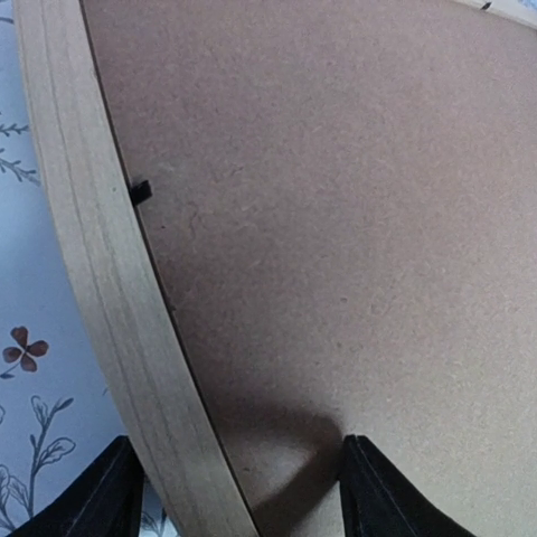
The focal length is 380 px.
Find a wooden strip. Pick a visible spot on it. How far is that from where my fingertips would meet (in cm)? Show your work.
Where the fingertips would meet: at (241, 456), depth ≈ 9.4 cm
Wooden strip: at (105, 256), depth ≈ 7.7 cm
Ahead = object depth − fingertip depth = 7.7 − 9.4 = -1.7 cm
Right of the fingertips ≈ -2.9 cm
Down from the fingertips ≈ -5.3 cm
Straight-line distance = √(ahead² + right² + down²) = √((-1.7)² + (-2.9)² + (-5.3)²) = 6.3 cm
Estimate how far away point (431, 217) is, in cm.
11.8
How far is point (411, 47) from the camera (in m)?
0.130
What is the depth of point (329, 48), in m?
0.118
